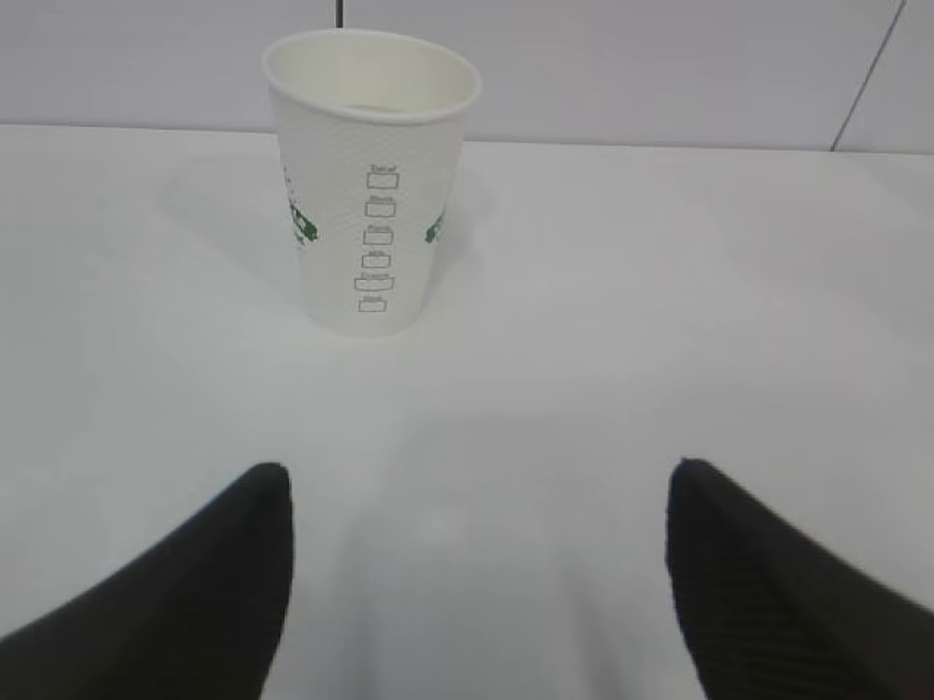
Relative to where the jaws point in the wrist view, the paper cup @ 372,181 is 1.2 inches up.
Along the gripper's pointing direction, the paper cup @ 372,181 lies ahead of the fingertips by 6.8 inches.
